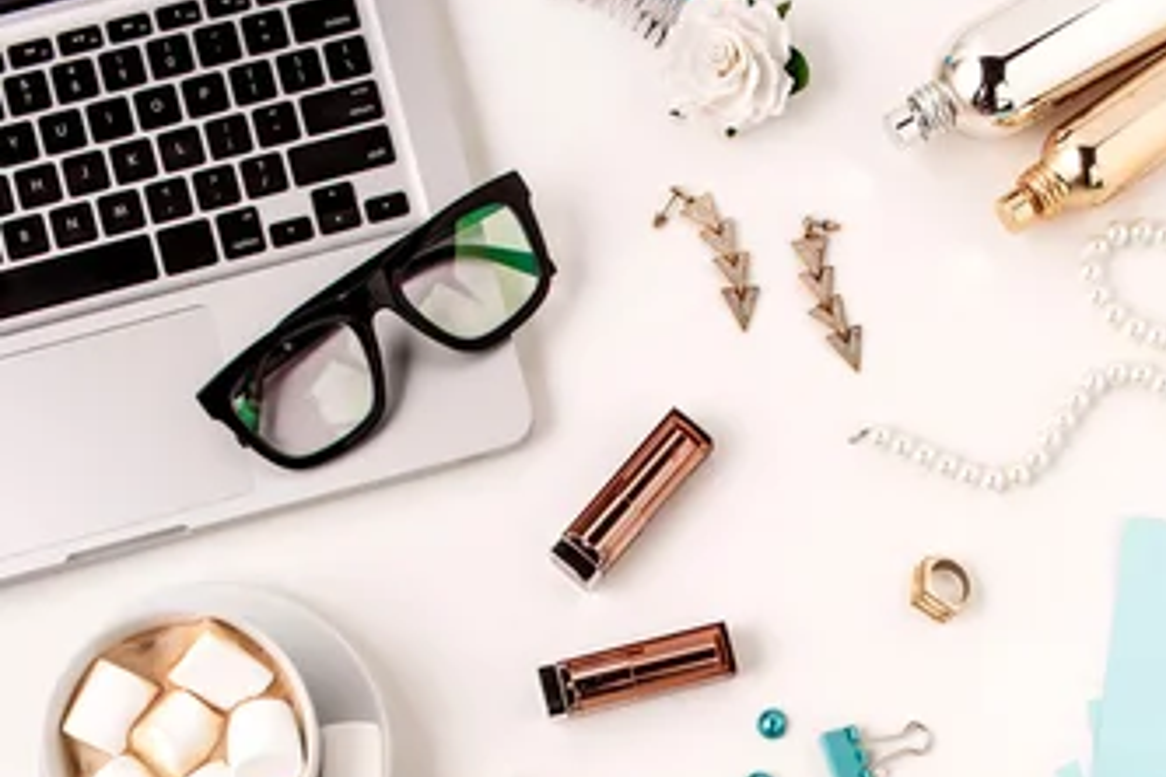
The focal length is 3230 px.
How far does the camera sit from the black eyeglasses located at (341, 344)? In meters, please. 1.220 meters
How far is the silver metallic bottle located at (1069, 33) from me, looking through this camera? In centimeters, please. 121.7 centimeters
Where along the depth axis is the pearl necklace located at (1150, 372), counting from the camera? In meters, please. 1.245 meters
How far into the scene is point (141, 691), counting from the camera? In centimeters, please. 118.6 centimeters
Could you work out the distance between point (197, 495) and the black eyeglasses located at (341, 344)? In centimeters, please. 7.9 centimeters
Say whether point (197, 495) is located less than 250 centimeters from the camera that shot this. yes
